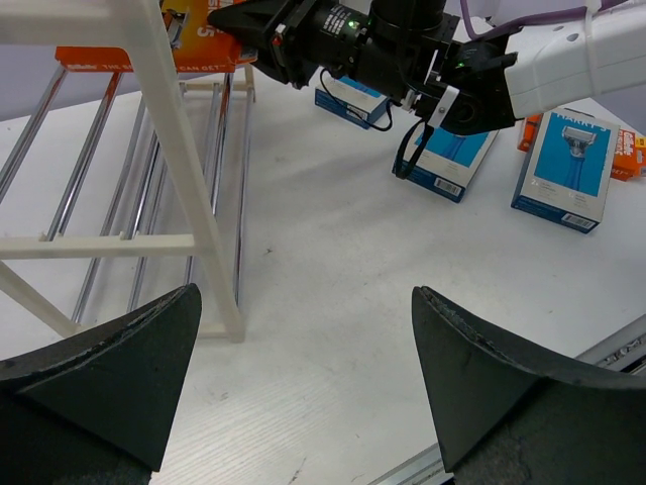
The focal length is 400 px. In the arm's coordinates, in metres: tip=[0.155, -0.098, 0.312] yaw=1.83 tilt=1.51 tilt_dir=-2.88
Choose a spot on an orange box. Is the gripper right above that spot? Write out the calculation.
Orange box: pixel (203, 50)
Spot straight below the gripper: (298, 439)
Error right in the picture ≈ -0.109 m
Error up in the picture ≈ 0.301 m
Picture right, in the arm's axes = (cos(yaw), sin(yaw)) = (cos(1.83), sin(1.83)) = (-0.256, 0.967)
Picture up, in the arm's axes = (-sin(yaw), cos(yaw)) = (-0.967, -0.256)
Move = error right · picture right + error up · picture up = -0.109 · (-0.256, 0.967) + 0.301 · (-0.967, -0.256) = (-0.263, -0.182) m
Target = tip + move = (0.155, -0.098) + (-0.263, -0.182) = (-0.108, -0.280) m
Distance to move = √((-0.263)² + (-0.182)²) = 0.320 m
Lined up (within 0.02 m)? 0.320 ≥ 0.02, so no
